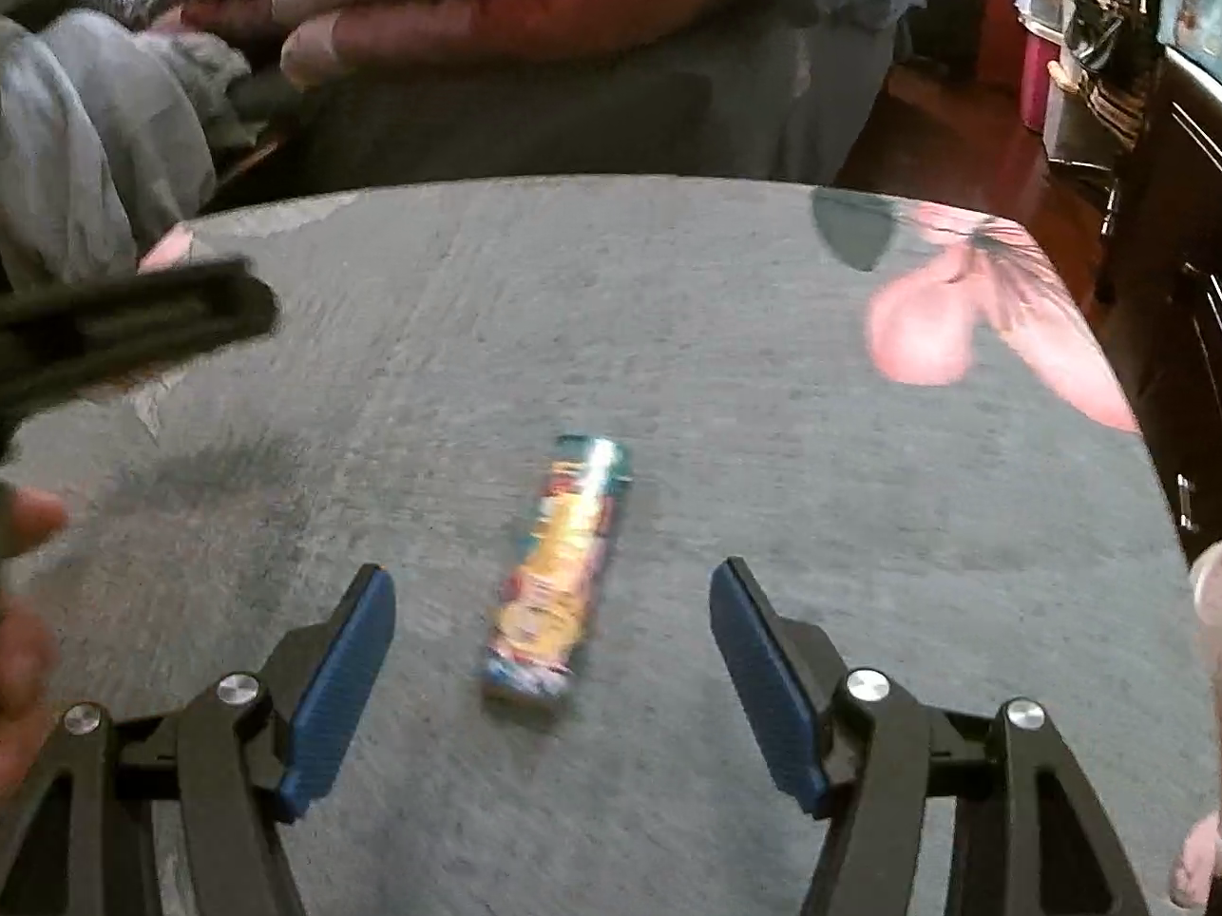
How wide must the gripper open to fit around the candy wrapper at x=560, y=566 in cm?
2.1cm.
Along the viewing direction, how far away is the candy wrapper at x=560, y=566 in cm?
14.5cm.
